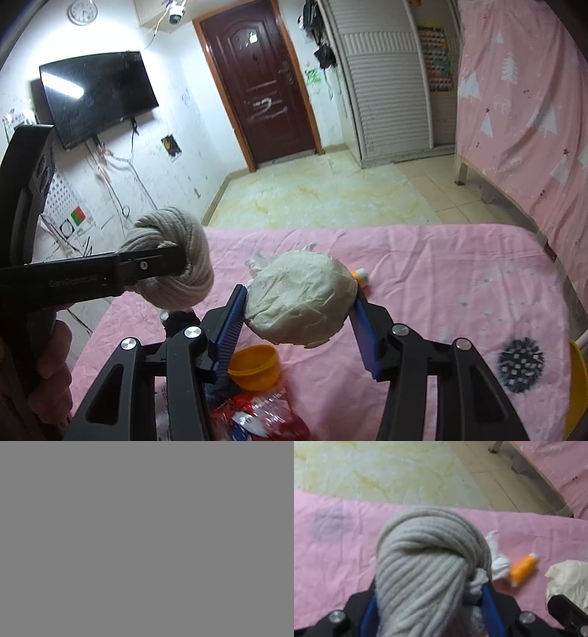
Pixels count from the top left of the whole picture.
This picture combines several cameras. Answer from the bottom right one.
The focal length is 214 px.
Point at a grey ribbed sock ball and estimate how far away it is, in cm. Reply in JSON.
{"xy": [425, 581], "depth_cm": 9.2}
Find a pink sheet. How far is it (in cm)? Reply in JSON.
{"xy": [297, 557], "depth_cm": 19.6}
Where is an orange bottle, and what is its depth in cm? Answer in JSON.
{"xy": [524, 569], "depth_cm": 22.4}
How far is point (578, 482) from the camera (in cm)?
110.3
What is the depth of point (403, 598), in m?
0.09
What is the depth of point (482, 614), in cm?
10.1
